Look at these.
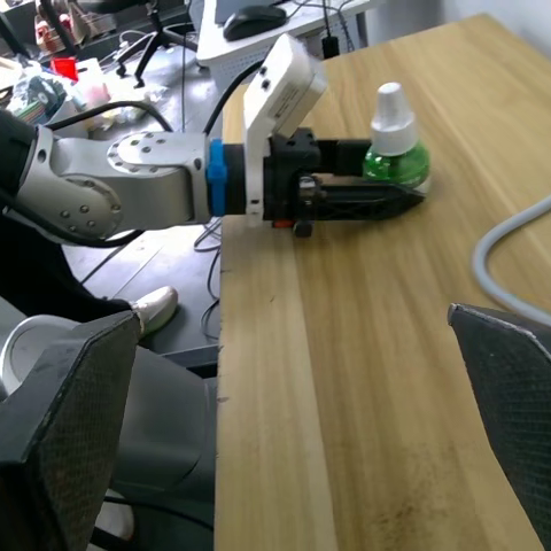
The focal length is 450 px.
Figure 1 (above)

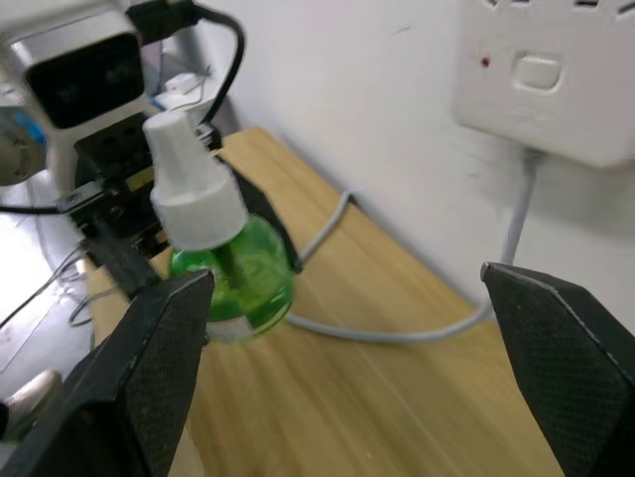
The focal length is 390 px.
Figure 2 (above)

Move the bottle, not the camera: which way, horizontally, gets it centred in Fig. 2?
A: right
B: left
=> A: right
